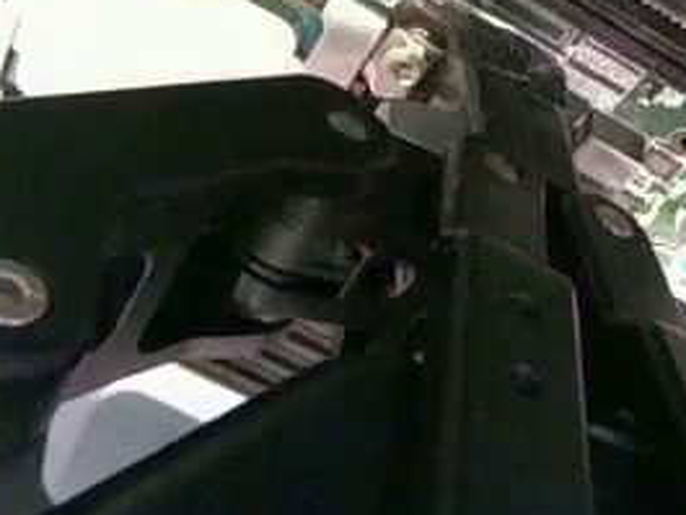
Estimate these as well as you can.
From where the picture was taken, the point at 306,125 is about 10.9 cm away.
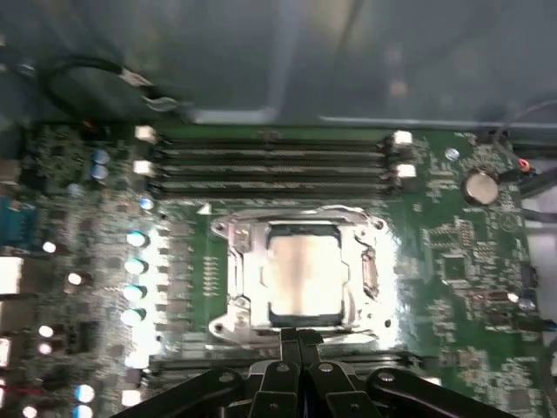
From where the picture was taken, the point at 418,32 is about 13.9 cm away.
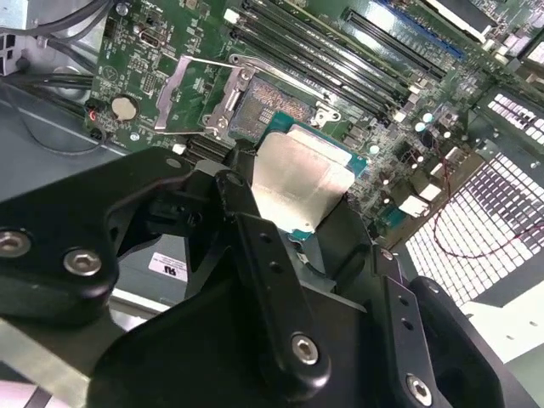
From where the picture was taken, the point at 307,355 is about 6.2 cm away.
